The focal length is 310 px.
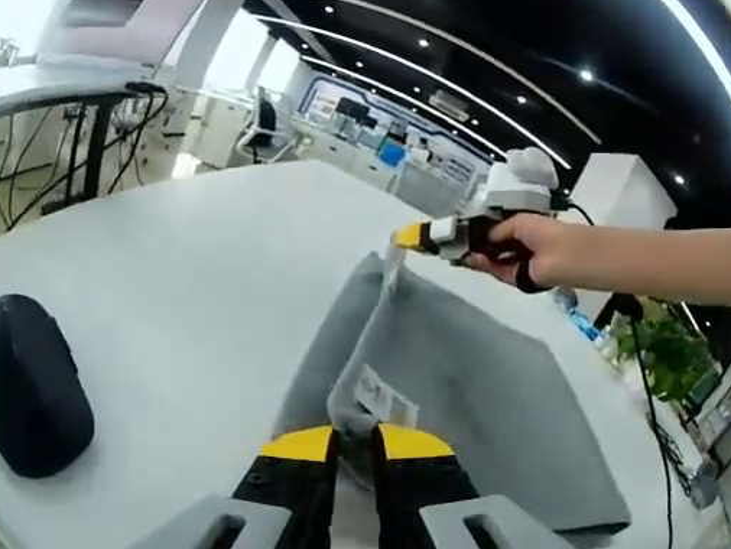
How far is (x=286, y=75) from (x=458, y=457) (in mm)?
7078

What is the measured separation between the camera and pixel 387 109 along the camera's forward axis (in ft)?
18.625

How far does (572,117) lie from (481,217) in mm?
4395

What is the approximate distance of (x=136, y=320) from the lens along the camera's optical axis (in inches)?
5.99

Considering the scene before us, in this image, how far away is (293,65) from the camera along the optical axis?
543.4cm

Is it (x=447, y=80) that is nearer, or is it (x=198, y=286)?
(x=198, y=286)

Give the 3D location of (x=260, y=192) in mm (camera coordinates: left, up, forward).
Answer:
(168, 132, 462)

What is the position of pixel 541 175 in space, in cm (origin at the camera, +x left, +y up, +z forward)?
(-16.9, 9.8, 25.2)

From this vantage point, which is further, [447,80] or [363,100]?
[363,100]

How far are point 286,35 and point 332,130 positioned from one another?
2.380 meters

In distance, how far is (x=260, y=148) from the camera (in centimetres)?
212.6

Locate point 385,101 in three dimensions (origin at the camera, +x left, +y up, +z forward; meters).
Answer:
(-0.394, 3.585, 5.648)

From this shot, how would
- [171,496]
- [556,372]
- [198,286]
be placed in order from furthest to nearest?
1. [556,372]
2. [198,286]
3. [171,496]

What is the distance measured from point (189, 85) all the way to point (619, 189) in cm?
546.8

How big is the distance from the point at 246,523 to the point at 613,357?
115.0 cm

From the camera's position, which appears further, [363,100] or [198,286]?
[363,100]

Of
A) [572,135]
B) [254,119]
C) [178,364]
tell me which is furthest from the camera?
[572,135]

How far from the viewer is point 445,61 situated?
3887 millimetres

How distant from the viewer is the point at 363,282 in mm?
350

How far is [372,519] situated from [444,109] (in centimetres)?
652.4

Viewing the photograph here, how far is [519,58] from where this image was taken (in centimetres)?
270.6

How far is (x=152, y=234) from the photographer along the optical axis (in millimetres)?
230

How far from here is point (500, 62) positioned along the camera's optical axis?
2.983m
